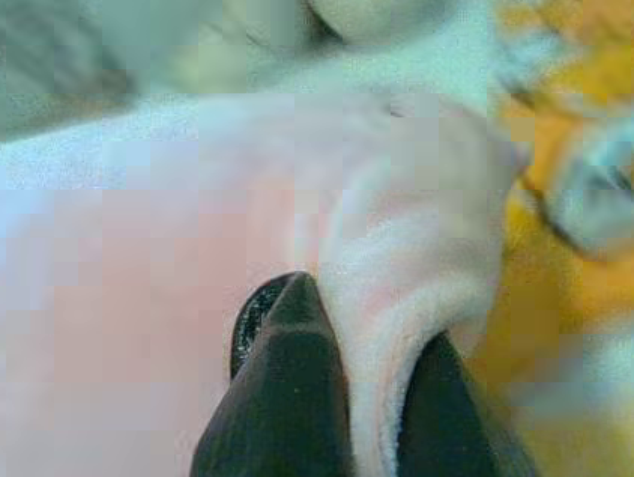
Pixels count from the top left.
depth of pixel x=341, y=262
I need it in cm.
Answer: 8.8 cm
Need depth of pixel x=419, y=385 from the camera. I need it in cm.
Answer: 6.6 cm
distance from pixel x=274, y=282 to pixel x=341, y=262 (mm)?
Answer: 13 mm
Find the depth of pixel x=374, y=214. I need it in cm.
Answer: 10.4 cm
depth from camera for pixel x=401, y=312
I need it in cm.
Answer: 7.3 cm
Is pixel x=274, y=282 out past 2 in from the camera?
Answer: yes
